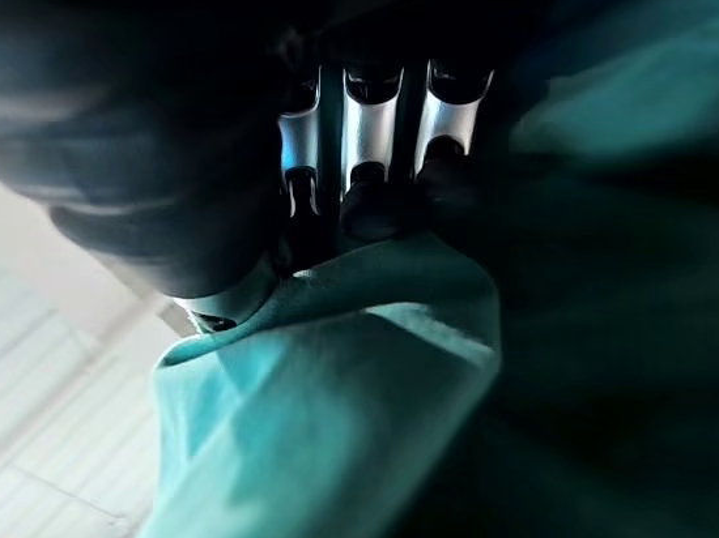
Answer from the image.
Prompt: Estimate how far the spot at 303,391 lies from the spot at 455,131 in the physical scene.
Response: Roughly 6.4 centimeters.

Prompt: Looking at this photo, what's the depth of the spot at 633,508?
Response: Roughly 7.5 centimeters.

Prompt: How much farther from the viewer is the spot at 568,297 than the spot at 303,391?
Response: Roughly 2.3 centimeters.

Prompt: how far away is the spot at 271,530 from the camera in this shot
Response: Roughly 6.5 centimeters.

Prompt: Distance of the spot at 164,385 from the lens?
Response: Roughly 8.8 centimeters.

